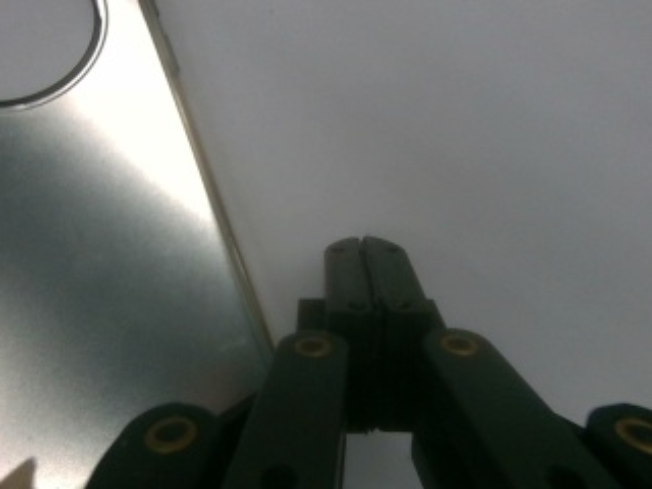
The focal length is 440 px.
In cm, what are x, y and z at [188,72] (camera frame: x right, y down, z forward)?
(-4.2, -5.2, 13.4)

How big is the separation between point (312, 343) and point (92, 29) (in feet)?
0.397

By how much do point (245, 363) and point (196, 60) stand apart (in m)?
0.092

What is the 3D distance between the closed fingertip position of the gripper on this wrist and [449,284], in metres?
0.028

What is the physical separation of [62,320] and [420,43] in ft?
0.431

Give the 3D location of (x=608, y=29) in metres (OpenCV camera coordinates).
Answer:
(0.099, -0.075, 0.155)

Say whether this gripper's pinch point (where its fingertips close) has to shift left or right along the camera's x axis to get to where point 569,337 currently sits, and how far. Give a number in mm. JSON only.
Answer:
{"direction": "right", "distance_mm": 61}

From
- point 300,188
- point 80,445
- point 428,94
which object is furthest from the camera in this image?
point 428,94

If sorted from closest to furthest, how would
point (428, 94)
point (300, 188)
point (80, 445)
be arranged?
point (80, 445) → point (300, 188) → point (428, 94)

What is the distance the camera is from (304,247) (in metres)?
0.116

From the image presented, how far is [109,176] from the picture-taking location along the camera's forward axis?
0.108 m

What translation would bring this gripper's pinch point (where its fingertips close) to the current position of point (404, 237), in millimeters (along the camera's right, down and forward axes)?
(14, -8, 10)

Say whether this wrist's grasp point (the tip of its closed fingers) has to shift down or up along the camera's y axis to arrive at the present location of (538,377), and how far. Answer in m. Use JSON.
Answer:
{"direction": "down", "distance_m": 0.030}

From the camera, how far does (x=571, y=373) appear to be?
0.122 m

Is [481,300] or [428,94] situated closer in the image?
[481,300]

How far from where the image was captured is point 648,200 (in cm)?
14.8

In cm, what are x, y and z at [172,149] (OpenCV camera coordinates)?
(-4.0, -2.4, 11.4)

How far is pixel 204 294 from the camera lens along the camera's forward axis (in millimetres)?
108

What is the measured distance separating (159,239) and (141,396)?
3.7cm

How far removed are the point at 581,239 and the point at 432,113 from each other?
6.3 centimetres

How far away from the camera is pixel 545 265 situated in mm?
130

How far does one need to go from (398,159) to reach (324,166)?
0.072 ft

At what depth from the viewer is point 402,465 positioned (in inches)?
4.23

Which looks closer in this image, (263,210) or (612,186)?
(263,210)

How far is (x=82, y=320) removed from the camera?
0.101m

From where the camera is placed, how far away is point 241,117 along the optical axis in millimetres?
120
